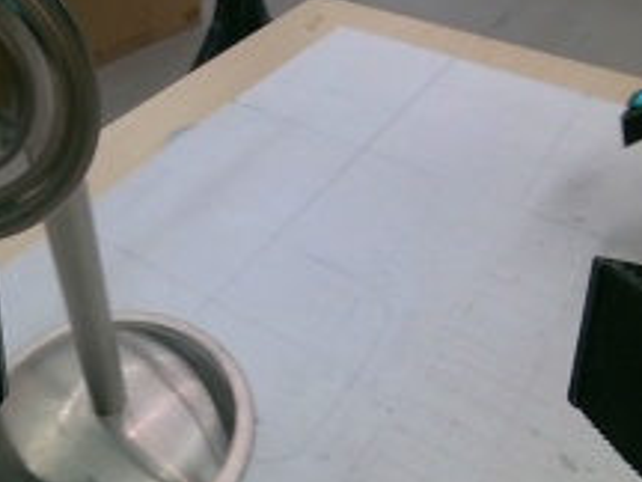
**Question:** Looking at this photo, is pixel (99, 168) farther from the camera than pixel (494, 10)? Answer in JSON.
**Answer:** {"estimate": false}

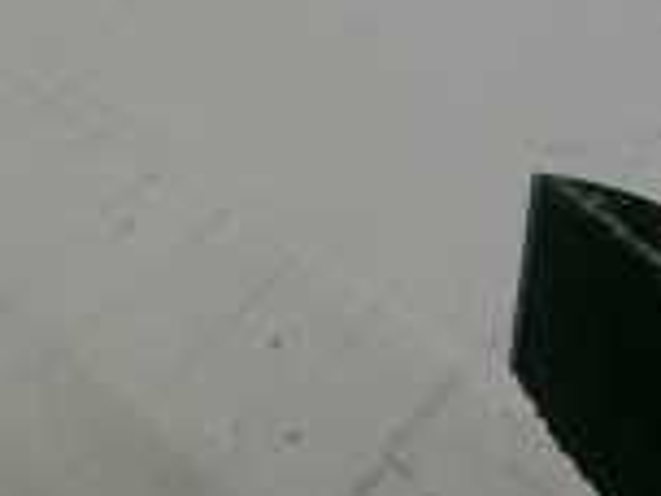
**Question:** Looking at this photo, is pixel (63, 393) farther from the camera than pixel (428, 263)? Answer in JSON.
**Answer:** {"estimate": false}

